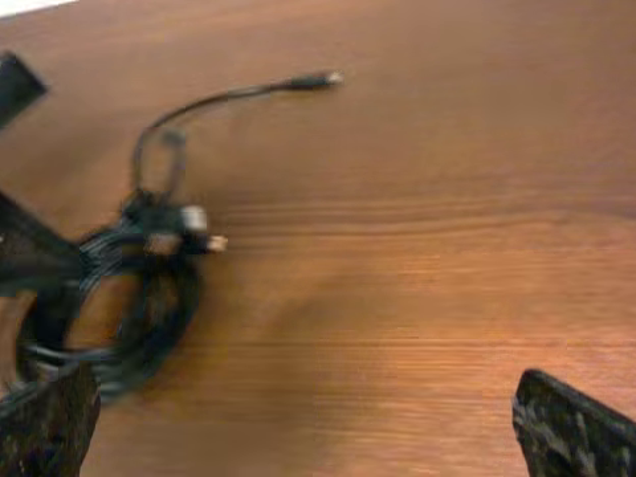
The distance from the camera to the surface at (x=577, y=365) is 21.4cm.
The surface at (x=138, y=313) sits 26.3cm from the camera.
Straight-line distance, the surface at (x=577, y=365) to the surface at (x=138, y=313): 24.4cm.
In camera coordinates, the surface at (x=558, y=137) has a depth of 29.1cm.
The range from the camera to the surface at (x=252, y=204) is 31.4cm.
